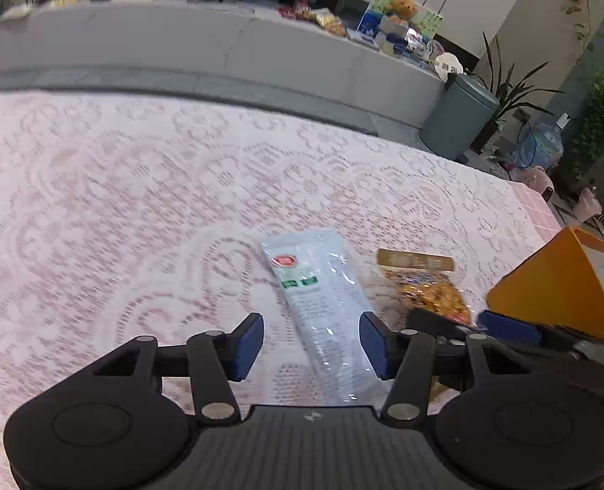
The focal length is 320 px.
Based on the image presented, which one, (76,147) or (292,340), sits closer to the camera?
(292,340)

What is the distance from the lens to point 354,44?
1101 millimetres

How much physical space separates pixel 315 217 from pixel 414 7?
1491mm

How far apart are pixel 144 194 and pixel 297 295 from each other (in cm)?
14.1

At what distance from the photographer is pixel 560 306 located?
0.612 ft

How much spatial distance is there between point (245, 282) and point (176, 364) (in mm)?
118

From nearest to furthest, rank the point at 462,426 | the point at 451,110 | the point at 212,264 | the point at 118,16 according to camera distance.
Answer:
1. the point at 462,426
2. the point at 212,264
3. the point at 118,16
4. the point at 451,110

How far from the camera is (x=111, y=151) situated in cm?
23.7

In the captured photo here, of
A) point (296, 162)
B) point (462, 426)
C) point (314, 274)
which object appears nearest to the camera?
point (462, 426)

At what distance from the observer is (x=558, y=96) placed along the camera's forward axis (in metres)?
1.450

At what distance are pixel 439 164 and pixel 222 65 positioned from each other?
43.40 inches

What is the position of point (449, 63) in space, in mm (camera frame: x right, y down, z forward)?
(701, -871, 1209)

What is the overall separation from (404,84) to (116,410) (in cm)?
150.7

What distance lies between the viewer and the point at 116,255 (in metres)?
0.186

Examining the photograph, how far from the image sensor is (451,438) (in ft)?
0.156

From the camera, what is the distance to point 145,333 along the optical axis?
164 mm

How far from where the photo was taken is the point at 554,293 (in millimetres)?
195

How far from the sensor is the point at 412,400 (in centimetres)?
6.3

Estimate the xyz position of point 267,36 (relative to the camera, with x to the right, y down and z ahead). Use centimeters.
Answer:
(-14.3, -83.2, 105.3)

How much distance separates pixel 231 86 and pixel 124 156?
1107 millimetres

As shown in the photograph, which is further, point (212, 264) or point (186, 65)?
point (186, 65)

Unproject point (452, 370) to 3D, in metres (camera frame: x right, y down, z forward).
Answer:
(0.047, 0.040, 0.086)
